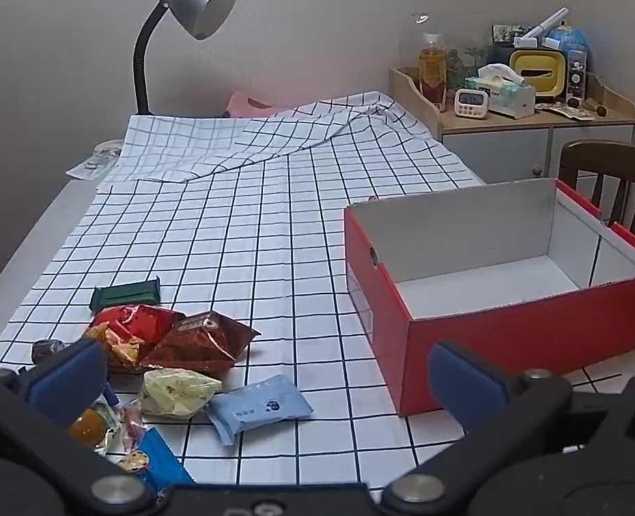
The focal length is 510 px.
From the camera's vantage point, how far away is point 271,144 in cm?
107.3

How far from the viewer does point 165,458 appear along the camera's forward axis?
36.0 cm

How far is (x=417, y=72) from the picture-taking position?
1.16 meters

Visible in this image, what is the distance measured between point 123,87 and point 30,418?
4.312 feet

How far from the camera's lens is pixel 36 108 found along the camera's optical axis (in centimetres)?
118.7

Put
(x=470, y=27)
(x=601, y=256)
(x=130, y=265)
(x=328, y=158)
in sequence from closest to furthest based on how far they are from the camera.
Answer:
(x=601, y=256), (x=130, y=265), (x=328, y=158), (x=470, y=27)

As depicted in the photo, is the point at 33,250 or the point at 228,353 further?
the point at 33,250

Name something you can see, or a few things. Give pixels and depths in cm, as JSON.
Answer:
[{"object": "red box", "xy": [506, 327], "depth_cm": 39.1}]

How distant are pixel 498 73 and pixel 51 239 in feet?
3.42

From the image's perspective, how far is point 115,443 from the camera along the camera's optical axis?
0.40 metres

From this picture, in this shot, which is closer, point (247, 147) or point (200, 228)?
point (200, 228)

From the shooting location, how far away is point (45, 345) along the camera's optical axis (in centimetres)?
48.0

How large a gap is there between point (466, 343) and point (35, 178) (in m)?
1.31

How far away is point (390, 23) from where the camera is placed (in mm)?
1242

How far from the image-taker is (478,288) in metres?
0.59

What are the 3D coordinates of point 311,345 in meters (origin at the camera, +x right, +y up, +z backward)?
(-0.006, -0.090, -0.522)

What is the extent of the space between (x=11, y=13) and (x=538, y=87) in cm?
140.9

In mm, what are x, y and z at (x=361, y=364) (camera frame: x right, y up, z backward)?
(44, -105, -493)
